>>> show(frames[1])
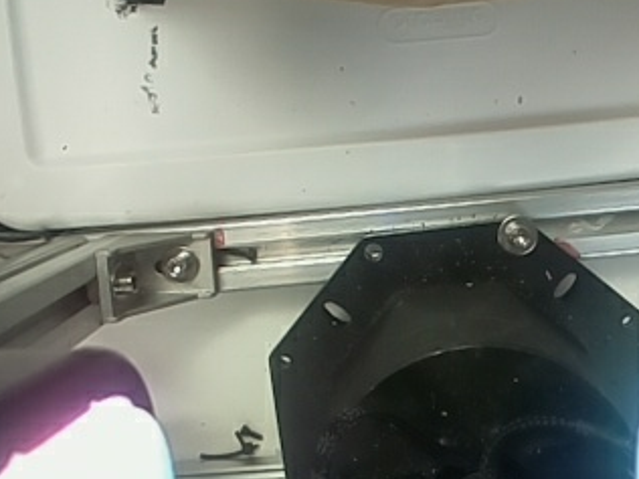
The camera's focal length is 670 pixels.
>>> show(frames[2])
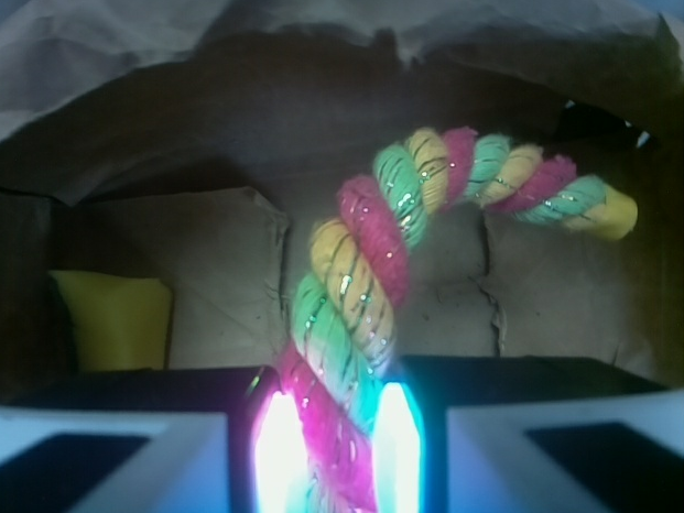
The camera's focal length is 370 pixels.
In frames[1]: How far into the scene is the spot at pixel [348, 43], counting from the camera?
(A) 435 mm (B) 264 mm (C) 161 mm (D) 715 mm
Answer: (B) 264 mm
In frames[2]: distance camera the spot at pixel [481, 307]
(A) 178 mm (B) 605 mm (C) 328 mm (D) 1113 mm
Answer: (A) 178 mm
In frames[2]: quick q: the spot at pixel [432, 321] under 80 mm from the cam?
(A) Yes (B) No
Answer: (B) No
